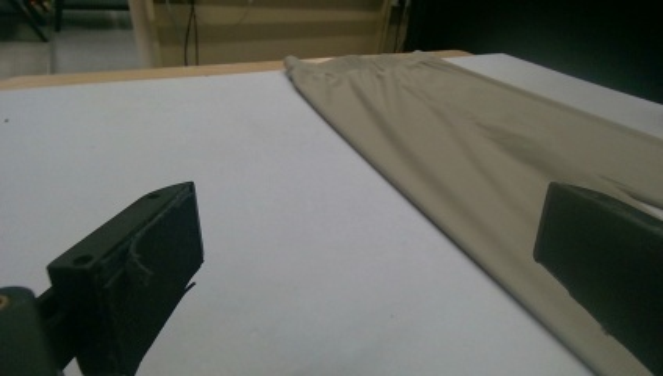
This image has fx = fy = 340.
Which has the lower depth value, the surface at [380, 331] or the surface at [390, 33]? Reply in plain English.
The surface at [380, 331] is nearer the lens.
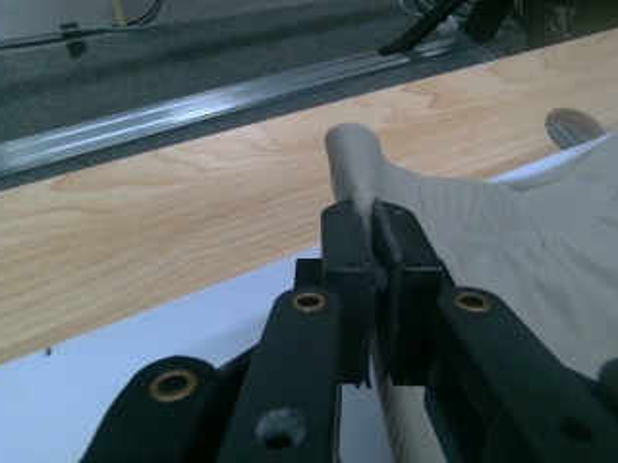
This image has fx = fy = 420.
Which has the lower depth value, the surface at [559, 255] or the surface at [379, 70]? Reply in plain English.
The surface at [559, 255] is nearer the lens.
